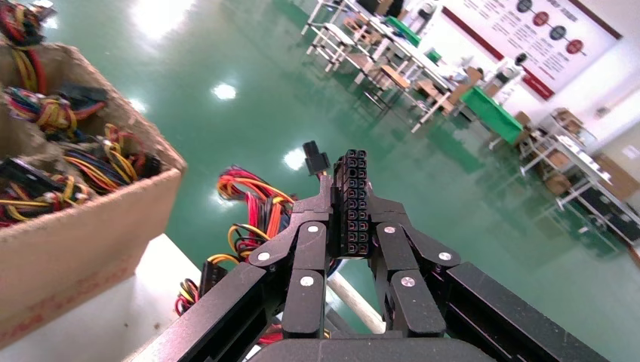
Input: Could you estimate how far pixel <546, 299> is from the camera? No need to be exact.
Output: About 310 cm from the camera.
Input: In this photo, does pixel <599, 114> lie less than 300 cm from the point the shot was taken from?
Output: no
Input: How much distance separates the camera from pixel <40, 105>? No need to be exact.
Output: It's roughly 38 cm from the lens.
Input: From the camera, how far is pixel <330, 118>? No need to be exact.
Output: Roughly 330 cm from the viewpoint.
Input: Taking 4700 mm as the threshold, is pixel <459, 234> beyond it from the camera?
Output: no
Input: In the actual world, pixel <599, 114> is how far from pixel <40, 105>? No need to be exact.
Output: Roughly 729 cm.
